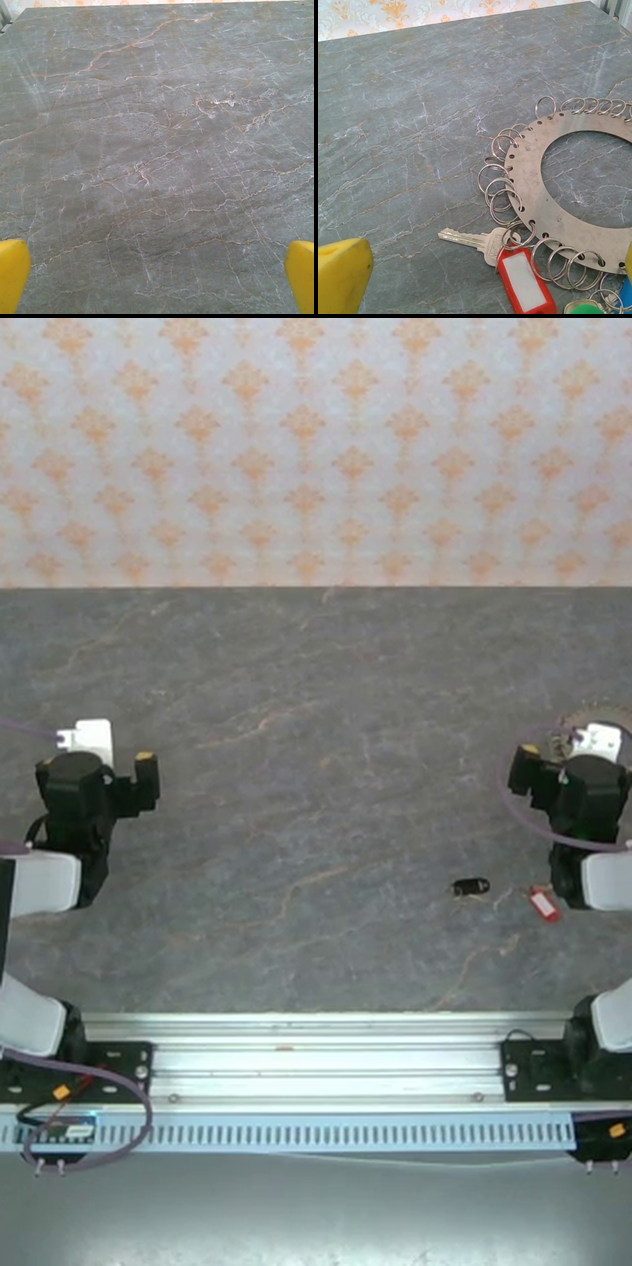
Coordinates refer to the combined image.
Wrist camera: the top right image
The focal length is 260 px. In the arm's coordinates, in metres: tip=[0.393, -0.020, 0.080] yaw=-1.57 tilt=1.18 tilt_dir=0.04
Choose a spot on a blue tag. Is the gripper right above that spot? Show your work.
Blue tag: at (625, 296)
Going straight down, the gripper lands at: (508, 293)
Offset right in the image ~ 0.064 m
Offset up in the image ~ -0.002 m
Image right, in the arm's axes = (cos(yaw), sin(yaw)) = (cos(-1.57), sin(-1.57)) = (0.001, -1.000)
Image up, in the arm's axes = (-sin(yaw), cos(yaw)) = (1.000, 0.001)
Move = offset right * image right + offset up * image up = 0.064 * (0.001, -1.000) + (-0.002) * (1.000, 0.001) = (-0.002, -0.064) m
New position = tip + move = (0.393, -0.020) + (-0.002, -0.064) = (0.391, -0.084) m
Distance to move = sqrt((-0.002)**2 + (-0.064)**2) = 0.064 m
Lined up (within 0.02 m)? 0.064 >= 0.02, so no
